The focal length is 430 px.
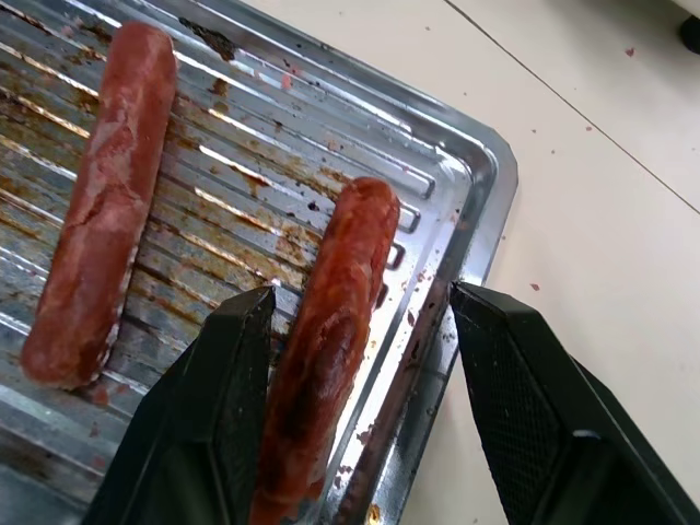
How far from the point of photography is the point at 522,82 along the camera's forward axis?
190 millimetres

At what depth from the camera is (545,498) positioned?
0.206 ft

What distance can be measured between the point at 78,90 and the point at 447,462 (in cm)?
16.2

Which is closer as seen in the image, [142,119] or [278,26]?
[142,119]

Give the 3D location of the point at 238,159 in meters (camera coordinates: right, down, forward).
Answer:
(-0.034, -0.034, 0.139)

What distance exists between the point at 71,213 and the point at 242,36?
0.293 feet

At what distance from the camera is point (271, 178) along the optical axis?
0.454 feet

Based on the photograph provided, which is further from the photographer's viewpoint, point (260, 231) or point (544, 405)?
point (260, 231)

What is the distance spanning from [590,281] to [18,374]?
0.185 meters

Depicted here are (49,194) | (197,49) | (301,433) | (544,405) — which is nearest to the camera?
(544,405)

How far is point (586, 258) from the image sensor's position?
0.544 ft

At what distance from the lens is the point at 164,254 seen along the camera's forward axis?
12.3 centimetres

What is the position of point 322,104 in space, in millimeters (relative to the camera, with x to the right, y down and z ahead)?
(-8, -56, 152)

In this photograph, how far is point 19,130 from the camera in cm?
12.6

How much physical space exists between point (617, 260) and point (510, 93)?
8.3 centimetres

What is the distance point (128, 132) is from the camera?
11.1 cm

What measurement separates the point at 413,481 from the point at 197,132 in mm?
123

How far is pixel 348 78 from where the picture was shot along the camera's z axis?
156 mm

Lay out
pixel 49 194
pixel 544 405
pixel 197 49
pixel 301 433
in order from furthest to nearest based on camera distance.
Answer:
pixel 197 49
pixel 49 194
pixel 301 433
pixel 544 405

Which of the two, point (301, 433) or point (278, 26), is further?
point (278, 26)

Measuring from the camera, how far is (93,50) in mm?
141

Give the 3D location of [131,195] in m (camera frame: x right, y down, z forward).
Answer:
(-0.054, -0.017, 0.109)

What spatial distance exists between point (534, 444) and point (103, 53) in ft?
0.544
